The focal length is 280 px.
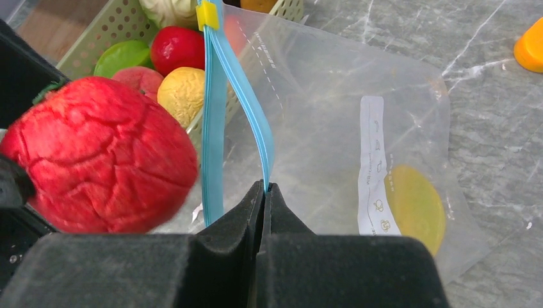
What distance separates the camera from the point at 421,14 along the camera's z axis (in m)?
0.37

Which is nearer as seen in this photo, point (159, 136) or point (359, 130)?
point (159, 136)

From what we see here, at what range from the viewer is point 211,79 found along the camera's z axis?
149 millimetres

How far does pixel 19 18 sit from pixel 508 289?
32.65 inches

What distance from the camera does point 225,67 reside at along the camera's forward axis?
14.0 centimetres

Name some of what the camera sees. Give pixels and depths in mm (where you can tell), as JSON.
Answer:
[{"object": "yellow slider", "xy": [207, 14], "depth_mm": 142}, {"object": "clear zip-top bag", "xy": [333, 122]}]

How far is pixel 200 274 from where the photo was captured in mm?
38

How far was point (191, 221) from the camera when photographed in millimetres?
354

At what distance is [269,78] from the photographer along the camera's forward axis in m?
0.38

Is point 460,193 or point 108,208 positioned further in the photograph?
point 460,193

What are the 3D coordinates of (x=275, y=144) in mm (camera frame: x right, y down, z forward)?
(-2, -11, 359)

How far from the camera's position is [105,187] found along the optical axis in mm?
94

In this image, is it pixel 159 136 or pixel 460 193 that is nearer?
pixel 159 136

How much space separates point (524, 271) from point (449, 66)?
0.24 metres

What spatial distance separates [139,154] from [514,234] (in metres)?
0.37

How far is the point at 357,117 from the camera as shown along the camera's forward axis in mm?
351

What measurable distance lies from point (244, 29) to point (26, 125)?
318mm

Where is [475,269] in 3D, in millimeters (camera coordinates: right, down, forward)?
(210, 123, 289)
